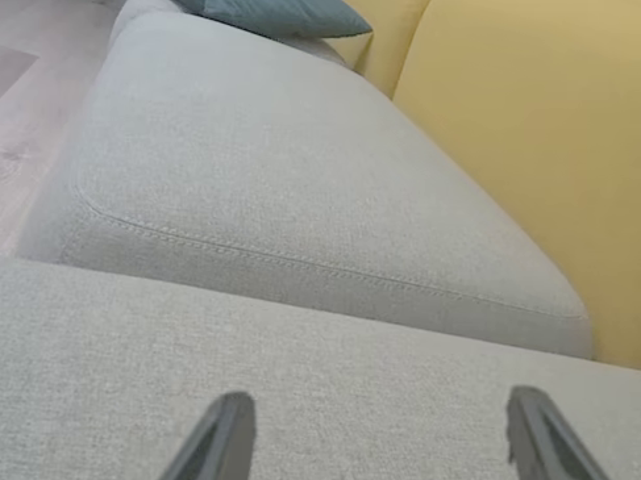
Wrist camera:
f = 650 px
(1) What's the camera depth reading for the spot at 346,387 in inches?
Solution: 12.3 inches
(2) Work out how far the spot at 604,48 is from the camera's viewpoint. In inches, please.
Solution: 34.2 inches
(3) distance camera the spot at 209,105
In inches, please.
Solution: 30.7 inches
